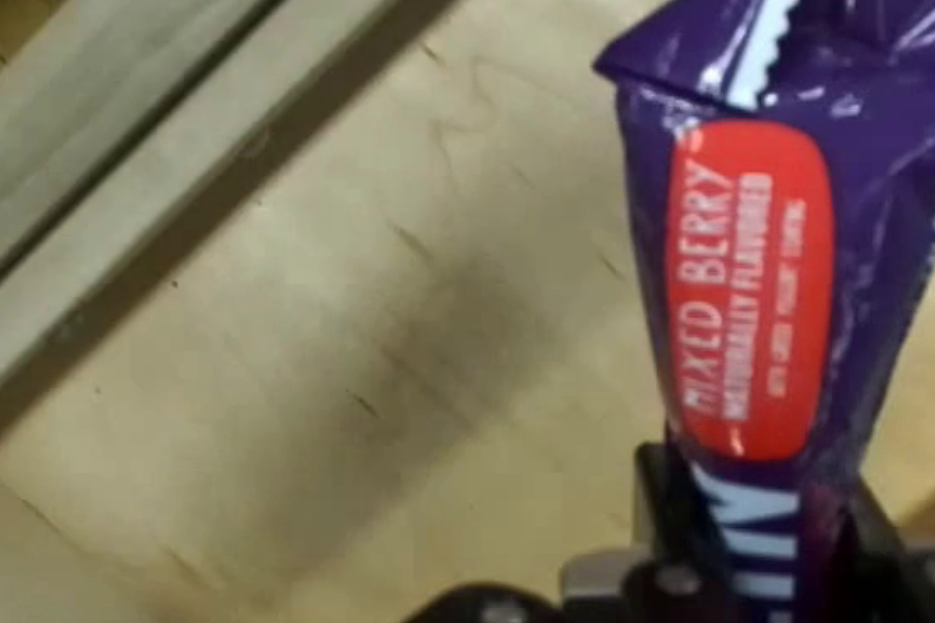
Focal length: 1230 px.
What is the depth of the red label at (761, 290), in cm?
12.1
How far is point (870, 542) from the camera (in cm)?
14.0
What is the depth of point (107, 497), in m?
0.336
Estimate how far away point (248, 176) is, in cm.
31.1
